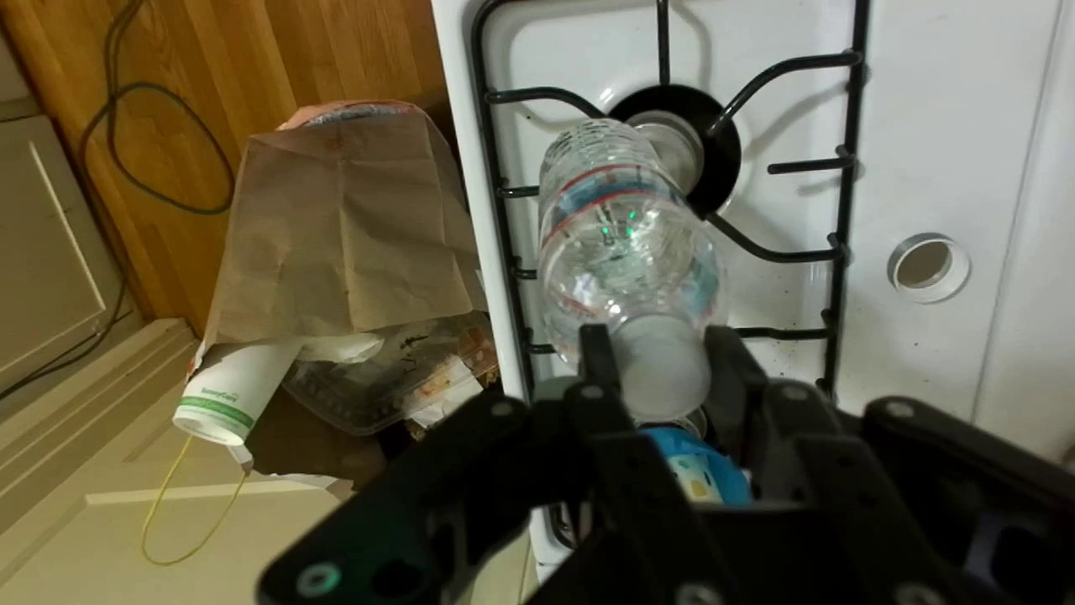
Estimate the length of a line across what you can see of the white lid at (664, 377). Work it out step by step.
Physical size ≈ 2.8 cm
Edge pixels: (652, 315), (673, 418)
Apparent size = √((673 - 652)² + (418 - 315)²) = 105 px
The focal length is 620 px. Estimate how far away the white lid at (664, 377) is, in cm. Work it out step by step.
Depth = focal length × physical size / apparent size = 620 × 2.8 / 105 = 16.5 cm
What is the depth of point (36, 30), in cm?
137.3
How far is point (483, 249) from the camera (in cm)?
43.9
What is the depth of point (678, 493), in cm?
9.0
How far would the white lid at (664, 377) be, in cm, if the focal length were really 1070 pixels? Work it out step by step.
Depth = focal length × physical size / apparent size = 1070 × 2.8 / 105 = 28.5 cm
